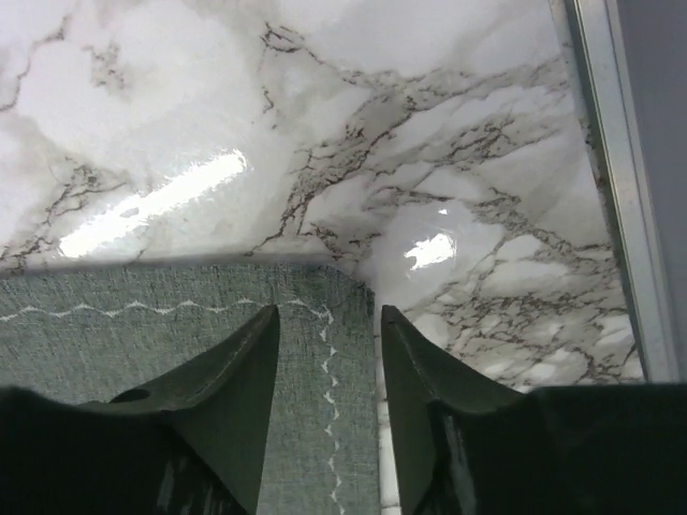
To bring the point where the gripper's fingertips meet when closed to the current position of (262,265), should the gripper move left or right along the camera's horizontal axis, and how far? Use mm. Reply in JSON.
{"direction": "left", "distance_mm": 28}

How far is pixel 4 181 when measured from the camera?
0.160 metres

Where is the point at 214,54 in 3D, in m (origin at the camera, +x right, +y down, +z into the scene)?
(-0.045, -0.070, 0.143)

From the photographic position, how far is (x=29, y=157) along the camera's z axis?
15.6cm

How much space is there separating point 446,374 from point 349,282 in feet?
0.298

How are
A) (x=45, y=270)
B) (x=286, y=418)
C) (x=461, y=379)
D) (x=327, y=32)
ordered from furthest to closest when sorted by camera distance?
(x=286, y=418) → (x=45, y=270) → (x=327, y=32) → (x=461, y=379)

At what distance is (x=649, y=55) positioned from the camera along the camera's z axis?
0.137m

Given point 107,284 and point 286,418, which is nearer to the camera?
point 107,284

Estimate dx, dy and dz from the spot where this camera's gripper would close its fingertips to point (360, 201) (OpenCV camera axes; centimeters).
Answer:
(1.1, -4.2, 1.2)

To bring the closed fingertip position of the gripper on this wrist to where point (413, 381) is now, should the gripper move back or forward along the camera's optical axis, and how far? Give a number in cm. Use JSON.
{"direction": "back", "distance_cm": 6.6}

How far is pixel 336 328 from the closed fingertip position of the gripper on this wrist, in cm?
3.3

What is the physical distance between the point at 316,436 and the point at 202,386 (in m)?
0.137

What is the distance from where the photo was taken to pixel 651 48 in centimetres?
13.6

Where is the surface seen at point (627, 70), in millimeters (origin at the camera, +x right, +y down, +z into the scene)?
(96, -65, 142)

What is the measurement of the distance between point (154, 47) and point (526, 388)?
8.10 inches

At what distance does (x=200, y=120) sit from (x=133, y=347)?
0.103 m

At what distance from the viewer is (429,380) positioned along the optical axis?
0.268ft

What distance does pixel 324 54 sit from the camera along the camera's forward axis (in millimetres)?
142

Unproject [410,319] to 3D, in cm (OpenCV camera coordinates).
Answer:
(2.7, 2.5, 18.0)

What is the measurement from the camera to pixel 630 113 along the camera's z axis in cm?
14.8

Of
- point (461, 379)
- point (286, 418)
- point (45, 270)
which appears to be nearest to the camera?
point (461, 379)

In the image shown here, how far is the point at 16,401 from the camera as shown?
34 mm

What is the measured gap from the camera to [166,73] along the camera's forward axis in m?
0.145

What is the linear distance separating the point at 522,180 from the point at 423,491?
0.124 metres

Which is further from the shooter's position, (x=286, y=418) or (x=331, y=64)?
(x=286, y=418)

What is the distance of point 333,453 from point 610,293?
0.479 ft

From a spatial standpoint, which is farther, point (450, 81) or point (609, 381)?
point (609, 381)
